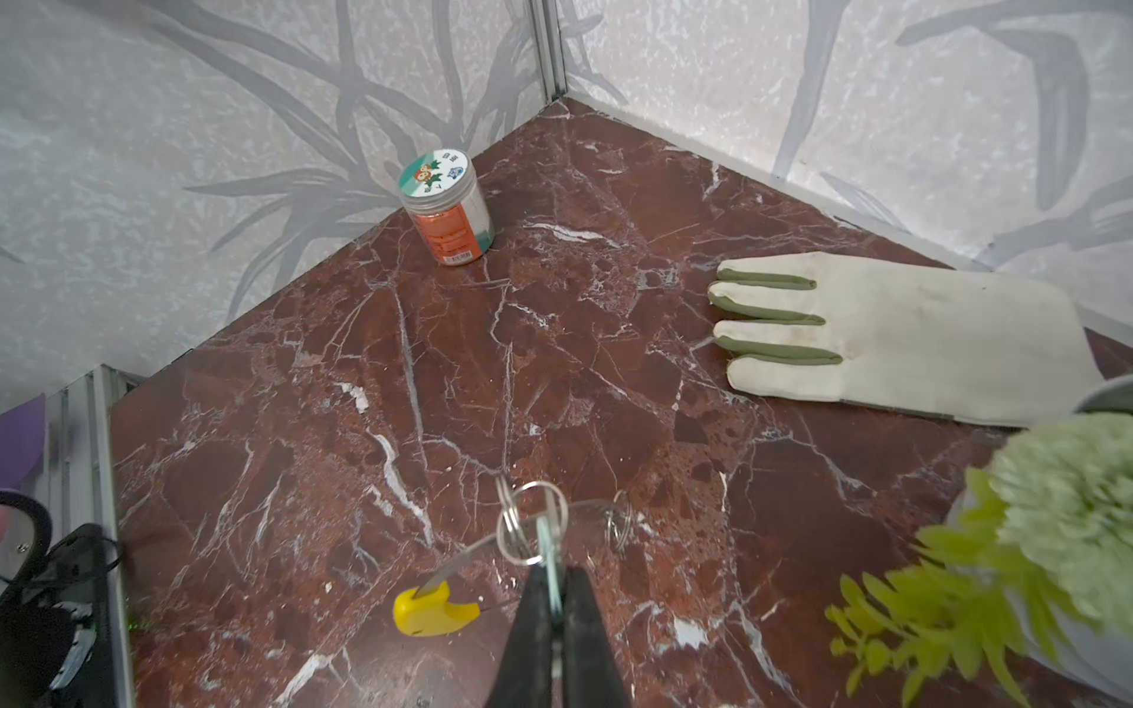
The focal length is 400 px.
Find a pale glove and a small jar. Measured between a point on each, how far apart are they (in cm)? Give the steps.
Pale glove: pixel (958, 345), depth: about 30.5 cm
Small jar: pixel (442, 197), depth: about 39.9 cm
Offset in the image plane: about 44.3 cm
Depth offset = 39.9 - 30.5 = 9.4 cm
Distance = sqrt(offset in the image plane^2 + depth offset^2) = sqrt(44.3^2 + 9.4^2) = 45.3 cm
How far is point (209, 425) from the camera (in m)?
0.42
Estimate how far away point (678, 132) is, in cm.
54.7
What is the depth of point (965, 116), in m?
0.32
